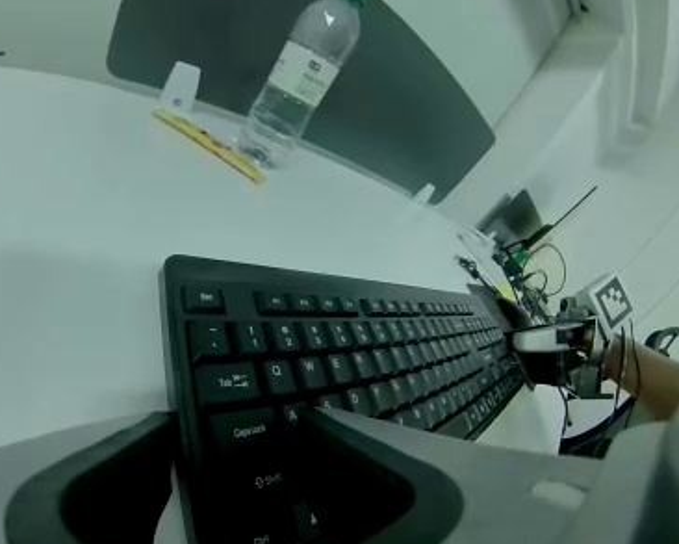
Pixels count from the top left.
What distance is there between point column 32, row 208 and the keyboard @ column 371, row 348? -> 8.5 in
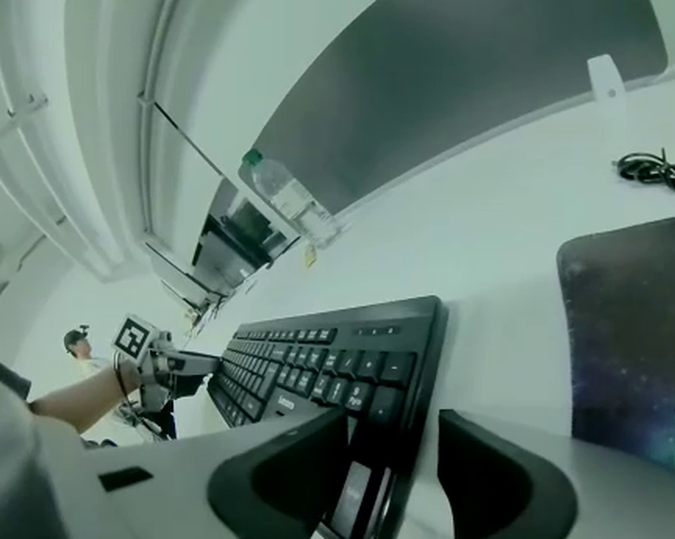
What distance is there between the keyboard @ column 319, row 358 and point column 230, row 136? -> 40.5 in
